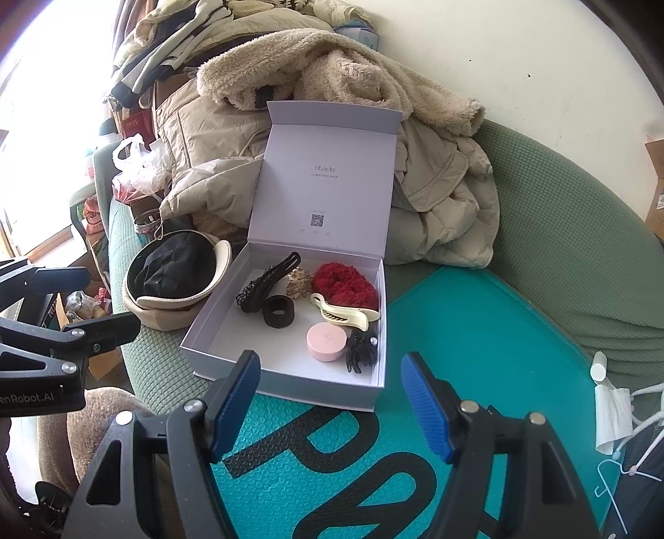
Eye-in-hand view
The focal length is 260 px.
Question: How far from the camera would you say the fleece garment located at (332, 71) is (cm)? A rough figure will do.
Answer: Approximately 31 centimeters

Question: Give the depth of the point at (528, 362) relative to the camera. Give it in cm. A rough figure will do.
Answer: Approximately 32 centimeters

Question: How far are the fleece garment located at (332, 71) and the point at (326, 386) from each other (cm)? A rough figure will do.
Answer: Approximately 46 centimeters

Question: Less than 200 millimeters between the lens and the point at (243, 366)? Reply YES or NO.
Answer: YES

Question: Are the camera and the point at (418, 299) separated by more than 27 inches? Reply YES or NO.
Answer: NO

